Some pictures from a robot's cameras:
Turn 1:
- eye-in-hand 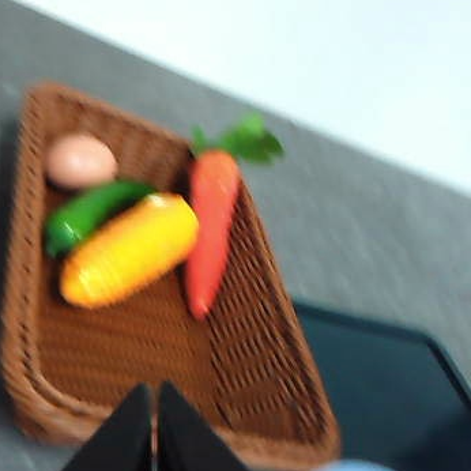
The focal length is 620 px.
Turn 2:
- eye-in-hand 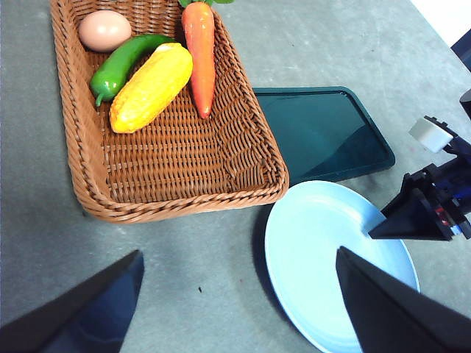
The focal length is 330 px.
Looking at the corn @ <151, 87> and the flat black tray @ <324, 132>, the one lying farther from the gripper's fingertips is the flat black tray.
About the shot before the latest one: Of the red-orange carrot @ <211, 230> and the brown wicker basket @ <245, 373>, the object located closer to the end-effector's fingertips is the brown wicker basket.
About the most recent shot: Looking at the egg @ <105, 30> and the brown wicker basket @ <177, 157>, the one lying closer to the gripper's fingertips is the brown wicker basket.
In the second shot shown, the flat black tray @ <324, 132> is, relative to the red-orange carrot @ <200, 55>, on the right.
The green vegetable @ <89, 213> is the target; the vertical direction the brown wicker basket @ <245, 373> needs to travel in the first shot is up.
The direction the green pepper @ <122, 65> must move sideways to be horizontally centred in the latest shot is right.
